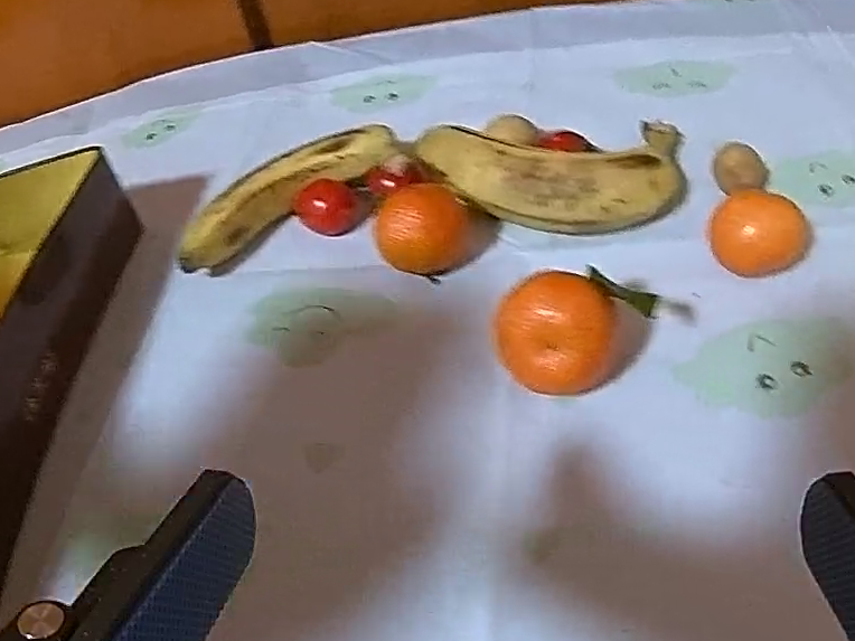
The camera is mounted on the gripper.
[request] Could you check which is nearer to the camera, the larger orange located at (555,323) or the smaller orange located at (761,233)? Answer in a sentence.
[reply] Comparing the larger orange located at (555,323) with the smaller orange located at (761,233), the nearer to the camera is the larger orange.
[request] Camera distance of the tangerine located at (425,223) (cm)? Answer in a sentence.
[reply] Along the camera's viewing axis, the tangerine located at (425,223) is 27.4 cm out.
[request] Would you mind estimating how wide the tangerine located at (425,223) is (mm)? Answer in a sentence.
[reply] The span of the tangerine located at (425,223) from edge to edge is 41 mm.
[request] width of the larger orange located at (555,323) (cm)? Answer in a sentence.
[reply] The physical width of the larger orange located at (555,323) comes out to 4.0 cm.
